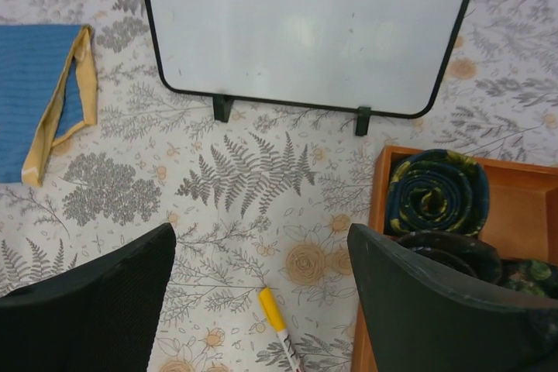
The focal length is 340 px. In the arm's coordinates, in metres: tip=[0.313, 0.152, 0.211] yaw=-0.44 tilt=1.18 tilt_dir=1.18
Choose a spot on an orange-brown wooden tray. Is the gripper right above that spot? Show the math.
Orange-brown wooden tray: pixel (538, 220)
Where the gripper would land: (288, 267)
Offset right in the image ≈ 0.250 m
Offset up in the image ≈ 0.042 m
Image right, in the arm's axes = (cos(yaw), sin(yaw)) = (cos(-0.44), sin(-0.44)) = (0.905, -0.426)
Image up, in the arm's axes = (-sin(yaw), cos(yaw)) = (0.426, 0.905)
Move = offset right * image right + offset up * image up = 0.250 * (0.905, -0.426) + 0.042 * (0.426, 0.905) = (0.244, -0.068) m
Target = tip + move = (0.313, 0.152) + (0.244, -0.068) = (0.557, 0.084) m
Distance to move = sqrt(0.244^2 + (-0.068)^2) = 0.253 m
Lined up (within 0.02 m)? 0.253 >= 0.02, so no
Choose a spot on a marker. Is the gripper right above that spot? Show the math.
Marker: pixel (273, 317)
Where the gripper would land: (288, 267)
Offset right in the image ≈ -0.014 m
Offset up in the image ≈ -0.048 m
Image right, in the arm's axes = (cos(yaw), sin(yaw)) = (cos(-0.44), sin(-0.44)) = (0.905, -0.426)
Image up, in the arm's axes = (-sin(yaw), cos(yaw)) = (0.426, 0.905)
Move = offset right * image right + offset up * image up = -0.014 * (0.905, -0.426) + (-0.048) * (0.426, 0.905) = (-0.033, -0.037) m
Target = tip + move = (0.313, 0.152) + (-0.033, -0.037) = (0.280, 0.115) m
Distance to move = sqrt((-0.033)^2 + (-0.037)^2) = 0.050 m
Lined up (within 0.02 m)? 0.050 >= 0.02, so no
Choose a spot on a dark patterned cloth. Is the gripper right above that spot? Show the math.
Dark patterned cloth: pixel (438, 198)
Where the gripper would land: (288, 267)
Offset right in the image ≈ 0.144 m
Offset up in the image ≈ 0.059 m
Image right, in the arm's axes = (cos(yaw), sin(yaw)) = (cos(-0.44), sin(-0.44)) = (0.905, -0.426)
Image up, in the arm's axes = (-sin(yaw), cos(yaw)) = (0.426, 0.905)
Move = offset right * image right + offset up * image up = 0.144 * (0.905, -0.426) + 0.059 * (0.426, 0.905) = (0.155, -0.008) m
Target = tip + move = (0.313, 0.152) + (0.155, -0.008) = (0.468, 0.144) m
Distance to move = sqrt(0.155^2 + (-0.008)^2) = 0.155 m
Lined up (within 0.02 m)? 0.155 >= 0.02, so no
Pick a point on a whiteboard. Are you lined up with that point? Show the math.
Whiteboard: pixel (342, 53)
Where the gripper would land: (288, 267)
Offset right in the image ≈ 0.061 m
Offset up in the image ≈ 0.194 m
Image right, in the arm's axes = (cos(yaw), sin(yaw)) = (cos(-0.44), sin(-0.44)) = (0.905, -0.426)
Image up, in the arm's axes = (-sin(yaw), cos(yaw)) = (0.426, 0.905)
Move = offset right * image right + offset up * image up = 0.061 * (0.905, -0.426) + 0.194 * (0.426, 0.905) = (0.138, 0.150) m
Target = tip + move = (0.313, 0.152) + (0.138, 0.150) = (0.451, 0.302) m
Distance to move = sqrt(0.138^2 + 0.150^2) = 0.204 m
Lined up (within 0.02 m)? 0.204 >= 0.02, so no
